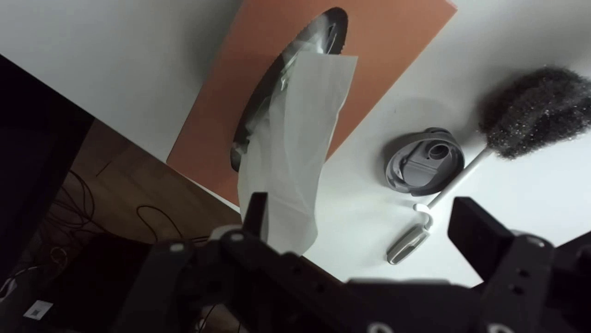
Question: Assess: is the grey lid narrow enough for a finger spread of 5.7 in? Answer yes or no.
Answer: Yes.

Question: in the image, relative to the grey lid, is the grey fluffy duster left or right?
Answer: right

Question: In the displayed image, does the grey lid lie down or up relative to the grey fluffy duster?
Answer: down

